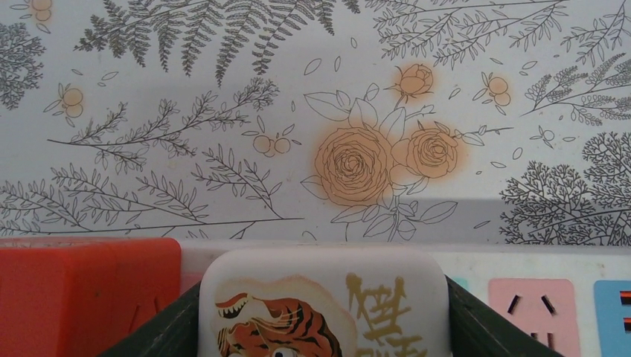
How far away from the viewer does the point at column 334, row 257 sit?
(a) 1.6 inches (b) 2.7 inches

b

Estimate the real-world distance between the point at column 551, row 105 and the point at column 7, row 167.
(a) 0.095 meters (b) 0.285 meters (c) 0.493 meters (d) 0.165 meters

b

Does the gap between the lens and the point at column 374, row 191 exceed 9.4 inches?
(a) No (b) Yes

a

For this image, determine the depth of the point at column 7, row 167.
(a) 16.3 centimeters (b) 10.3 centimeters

a

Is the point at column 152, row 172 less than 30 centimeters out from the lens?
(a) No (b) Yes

b

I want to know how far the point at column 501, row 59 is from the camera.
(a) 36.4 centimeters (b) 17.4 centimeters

b

